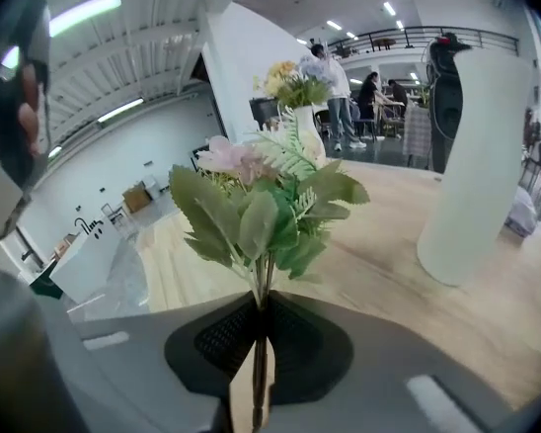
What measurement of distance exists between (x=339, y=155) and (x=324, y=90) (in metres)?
2.059

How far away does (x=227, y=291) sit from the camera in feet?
0.690

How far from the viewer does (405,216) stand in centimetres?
23.2

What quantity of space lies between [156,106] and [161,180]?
2343 millimetres

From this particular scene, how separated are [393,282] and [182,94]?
5723 millimetres

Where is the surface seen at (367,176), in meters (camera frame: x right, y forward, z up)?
(0.287, 0.391, 0.119)

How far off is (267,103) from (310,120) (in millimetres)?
2207

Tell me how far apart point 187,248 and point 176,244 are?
52 millimetres

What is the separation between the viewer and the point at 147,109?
3046 millimetres

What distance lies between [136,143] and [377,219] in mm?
5710

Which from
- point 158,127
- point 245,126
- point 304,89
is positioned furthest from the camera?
point 158,127

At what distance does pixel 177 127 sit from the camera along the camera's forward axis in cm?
385.9

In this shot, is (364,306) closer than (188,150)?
Yes

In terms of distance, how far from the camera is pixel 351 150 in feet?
7.112

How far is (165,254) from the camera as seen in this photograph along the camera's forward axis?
0.315 metres

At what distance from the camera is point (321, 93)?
350mm

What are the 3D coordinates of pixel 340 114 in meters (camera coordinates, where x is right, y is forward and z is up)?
(1.091, 1.960, 1.597)

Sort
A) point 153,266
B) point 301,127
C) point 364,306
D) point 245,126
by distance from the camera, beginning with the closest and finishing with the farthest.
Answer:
1. point 364,306
2. point 153,266
3. point 301,127
4. point 245,126

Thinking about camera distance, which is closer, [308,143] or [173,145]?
[308,143]

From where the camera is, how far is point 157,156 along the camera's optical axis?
387.2 cm

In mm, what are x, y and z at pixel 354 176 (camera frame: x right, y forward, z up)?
(257, 414, 122)

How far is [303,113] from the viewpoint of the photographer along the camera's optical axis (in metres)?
0.394

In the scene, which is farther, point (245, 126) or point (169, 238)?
point (245, 126)
